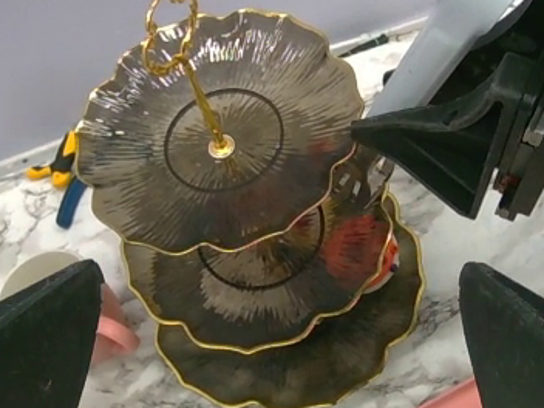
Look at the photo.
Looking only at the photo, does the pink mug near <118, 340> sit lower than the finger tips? yes
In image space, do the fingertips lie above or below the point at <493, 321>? above
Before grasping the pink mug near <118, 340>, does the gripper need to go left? yes
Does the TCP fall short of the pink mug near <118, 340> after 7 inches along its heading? no
